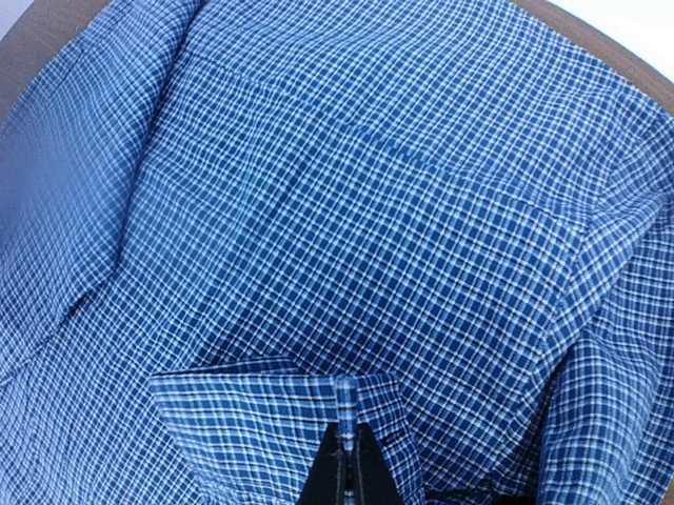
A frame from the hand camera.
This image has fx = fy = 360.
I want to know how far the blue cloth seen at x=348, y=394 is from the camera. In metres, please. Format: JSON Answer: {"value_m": 0.089}
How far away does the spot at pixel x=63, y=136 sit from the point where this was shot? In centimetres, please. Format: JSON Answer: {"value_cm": 18.3}
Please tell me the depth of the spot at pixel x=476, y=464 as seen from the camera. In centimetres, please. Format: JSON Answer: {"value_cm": 12.3}
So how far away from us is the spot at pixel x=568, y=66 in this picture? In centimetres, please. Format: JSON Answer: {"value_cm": 15.2}
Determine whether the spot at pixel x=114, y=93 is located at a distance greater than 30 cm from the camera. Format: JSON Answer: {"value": false}
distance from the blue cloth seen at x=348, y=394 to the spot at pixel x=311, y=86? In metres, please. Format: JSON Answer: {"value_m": 0.149}
